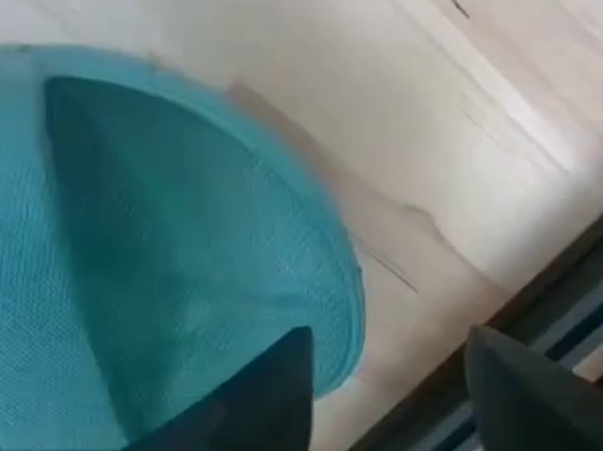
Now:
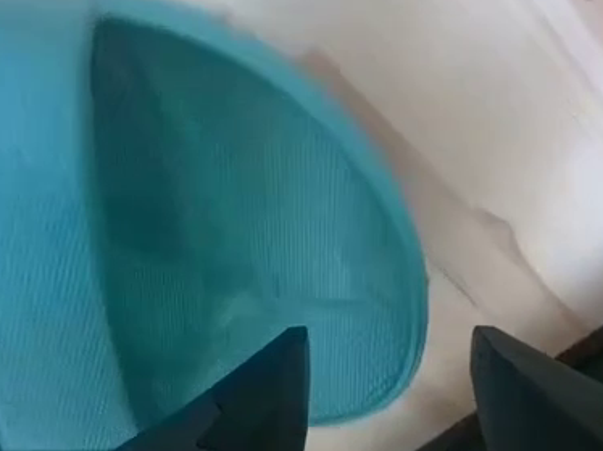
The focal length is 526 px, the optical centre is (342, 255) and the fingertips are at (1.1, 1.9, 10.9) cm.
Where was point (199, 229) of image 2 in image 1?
[155, 248]
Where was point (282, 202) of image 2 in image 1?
[226, 216]
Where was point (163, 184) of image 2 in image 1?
[118, 213]
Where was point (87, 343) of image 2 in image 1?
[75, 364]
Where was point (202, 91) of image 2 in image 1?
[142, 129]
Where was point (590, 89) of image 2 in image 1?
[479, 91]
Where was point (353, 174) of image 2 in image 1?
[285, 188]
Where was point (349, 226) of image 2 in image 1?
[287, 230]
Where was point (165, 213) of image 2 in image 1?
[123, 238]
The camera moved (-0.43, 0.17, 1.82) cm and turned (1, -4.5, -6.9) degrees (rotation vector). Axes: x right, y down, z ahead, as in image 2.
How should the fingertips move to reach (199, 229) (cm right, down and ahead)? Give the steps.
Match in image 1: (155, 248)
Lens distortion: small
With the camera's turn undone = (155, 248) rotated by (-1, 4.5, 6.9) degrees = (202, 238)
Disparity in y = 238 − 229 = 9 px, too small to triangulate
Depth ≈ 11.4 cm
Right of the camera = (x − centre x) × depth / focal length = (199 − 342) × 11.4 / 526 = -3.1 cm
Down from the camera = (y − centre y) × depth / focal length = (229 − 255) × 11.4 / 526 = -0.6 cm
Offset = (right, down, depth) − fingertips = (-3.1, -0.6, 11.4) − (1.1, 1.9, 10.9) = (-4.2, -2.5, 0.5) cm
Between the fingers? no
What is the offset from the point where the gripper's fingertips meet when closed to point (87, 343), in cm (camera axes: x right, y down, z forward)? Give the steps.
Match in image 1: (75, 364)
Lens distortion: small, but there's too little parallax to triangulate reliably
Depth ≈ 9.1 cm
Right of the camera = (x − centre x) × depth / focal length = (87 − 342) × 9.1 / 526 = -4.4 cm
Down from the camera = (y − centre y) × depth / focal length = (343 − 255) × 9.1 / 526 = 1.5 cm
Offset = (right, down, depth) − fingertips = (-4.4, 1.5, 9.1) − (1.1, 1.9, 10.9) = (-5.5, -0.4, -1.8) cm
Between the fingers? no
